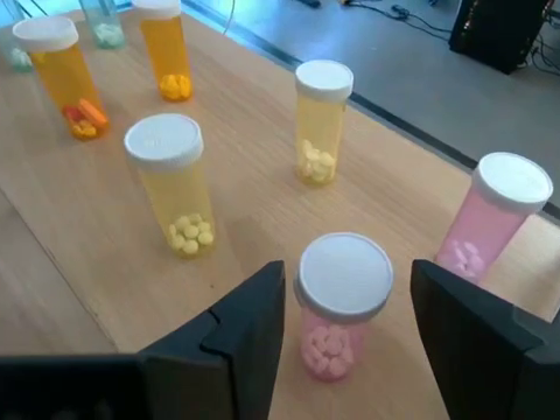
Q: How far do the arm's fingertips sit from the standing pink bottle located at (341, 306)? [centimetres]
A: 1.4
